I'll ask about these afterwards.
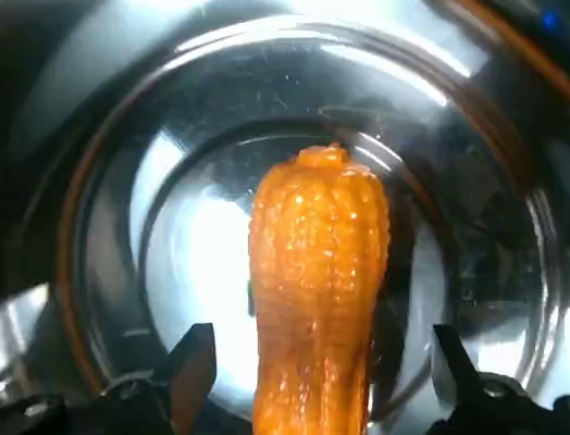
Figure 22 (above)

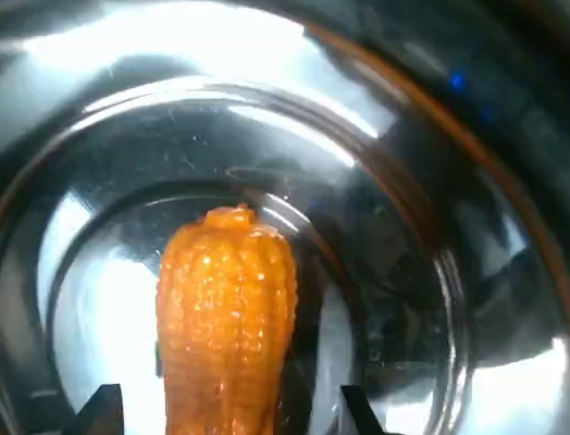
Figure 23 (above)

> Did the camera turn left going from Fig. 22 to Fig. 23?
No
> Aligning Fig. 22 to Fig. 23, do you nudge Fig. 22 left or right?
Left
